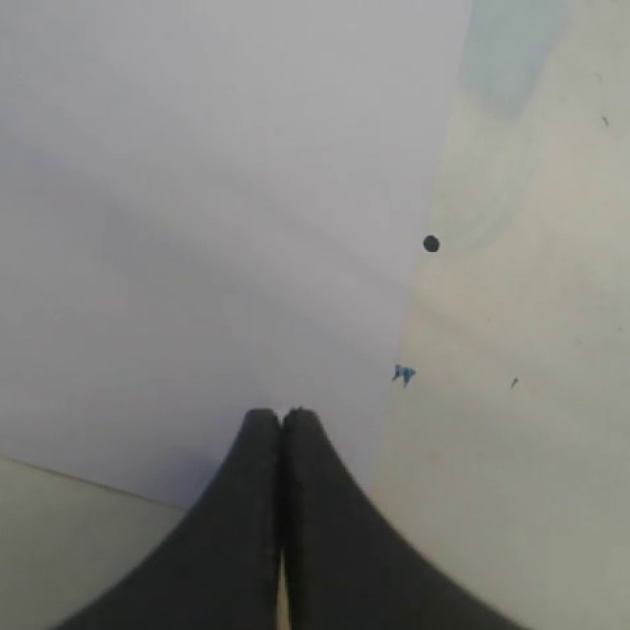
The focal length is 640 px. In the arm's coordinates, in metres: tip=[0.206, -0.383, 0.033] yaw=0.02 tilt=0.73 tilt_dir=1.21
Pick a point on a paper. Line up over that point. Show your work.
Paper: pixel (118, 223)
Spot straight below the gripper: (274, 458)
Error right in the image: about -0.032 m
Error up in the image: about 0.045 m
Image right, in the arm's axes = (cos(yaw), sin(yaw)) = (cos(0.02), sin(0.02)) = (1.000, 0.020)
Image up, in the arm's axes = (-sin(yaw), cos(yaw)) = (-0.020, 1.000)
Move = error right * image right + error up * image up = -0.032 * (1.000, 0.020) + 0.045 * (-0.020, 1.000) = (-0.033, 0.044) m
New position = tip + move = (0.206, -0.383) + (-0.033, 0.044) = (0.173, -0.339) m
Length of the move = sqrt((-0.033)^2 + 0.044^2) = 0.055 m
Lined up already (within 0.02 m)? 0.055 >= 0.02, so no
